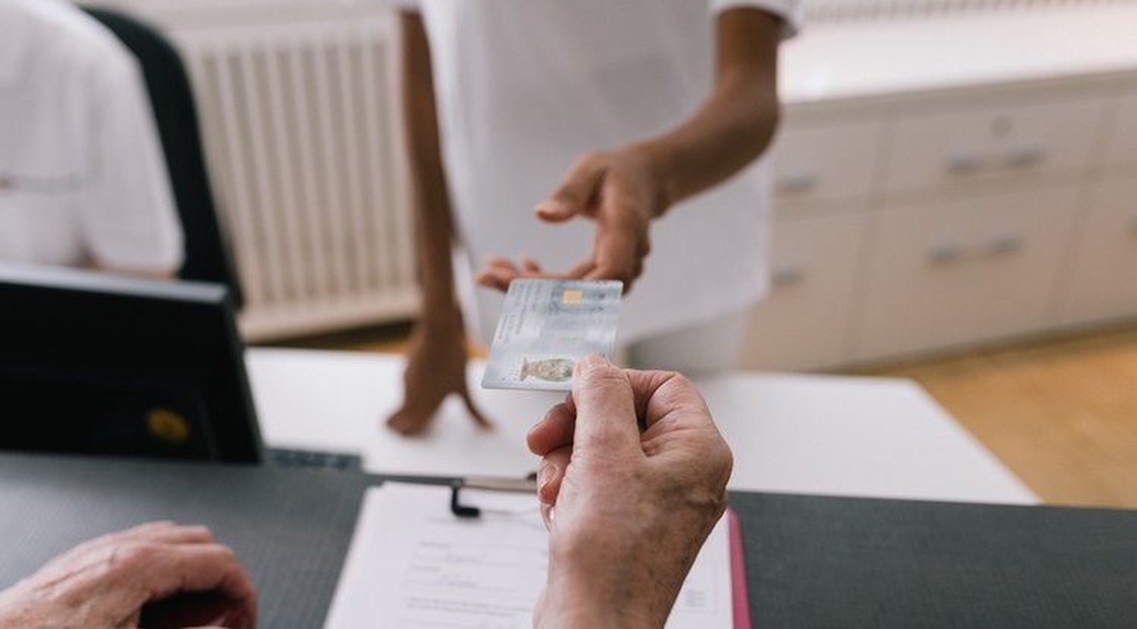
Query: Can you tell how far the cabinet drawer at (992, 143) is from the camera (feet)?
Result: approx. 10.7 feet
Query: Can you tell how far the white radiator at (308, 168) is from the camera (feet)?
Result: approx. 11.1 feet
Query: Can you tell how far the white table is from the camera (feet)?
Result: approx. 6.3 feet
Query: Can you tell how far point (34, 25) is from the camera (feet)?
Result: approx. 7.0 feet
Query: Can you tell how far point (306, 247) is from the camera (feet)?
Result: approx. 11.6 feet
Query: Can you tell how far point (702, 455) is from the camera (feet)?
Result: approx. 4.1 feet
